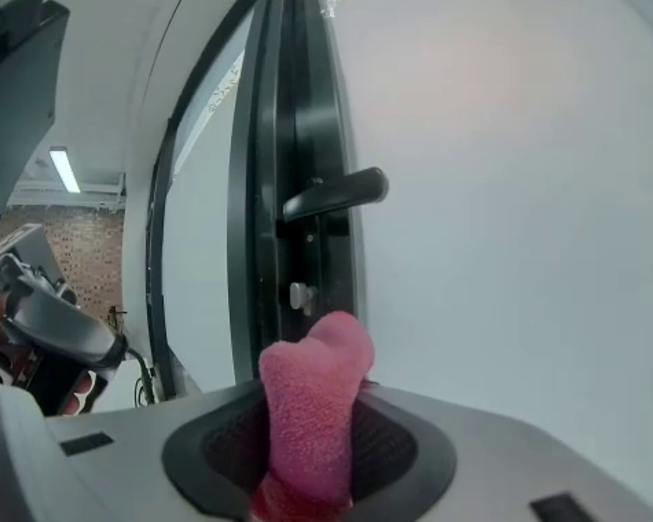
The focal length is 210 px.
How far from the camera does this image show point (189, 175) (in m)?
0.859

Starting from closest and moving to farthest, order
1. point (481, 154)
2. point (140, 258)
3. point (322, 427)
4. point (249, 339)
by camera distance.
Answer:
point (322, 427) < point (481, 154) < point (249, 339) < point (140, 258)

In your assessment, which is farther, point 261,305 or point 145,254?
point 145,254

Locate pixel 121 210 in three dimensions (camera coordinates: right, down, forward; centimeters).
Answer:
(-316.3, -85.1, 237.1)

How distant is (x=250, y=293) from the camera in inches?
9.58

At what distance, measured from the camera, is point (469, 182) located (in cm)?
15.4

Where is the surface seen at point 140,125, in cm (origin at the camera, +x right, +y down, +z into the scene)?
(-168.6, -130.7, 133.4)

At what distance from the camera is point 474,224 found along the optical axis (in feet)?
0.495

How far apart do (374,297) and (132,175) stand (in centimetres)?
310.9

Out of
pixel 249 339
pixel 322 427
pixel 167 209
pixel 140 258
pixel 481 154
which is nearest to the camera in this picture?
pixel 322 427

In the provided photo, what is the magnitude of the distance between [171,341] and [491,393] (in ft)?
5.207

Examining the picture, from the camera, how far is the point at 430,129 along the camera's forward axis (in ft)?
0.569

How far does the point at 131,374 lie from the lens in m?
0.847

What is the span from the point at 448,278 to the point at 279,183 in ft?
0.671

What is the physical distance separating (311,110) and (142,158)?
2.716 meters

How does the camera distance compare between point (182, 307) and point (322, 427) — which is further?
point (182, 307)

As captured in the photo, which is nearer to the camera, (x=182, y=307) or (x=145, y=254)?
(x=182, y=307)

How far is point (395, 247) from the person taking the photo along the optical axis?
193 millimetres

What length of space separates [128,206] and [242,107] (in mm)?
2567

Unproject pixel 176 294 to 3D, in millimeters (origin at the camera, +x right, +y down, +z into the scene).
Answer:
(-797, 171, 943)

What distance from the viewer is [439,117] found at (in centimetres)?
16.8

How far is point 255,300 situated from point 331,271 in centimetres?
10.4

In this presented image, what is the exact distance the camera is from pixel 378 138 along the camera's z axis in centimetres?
20.8
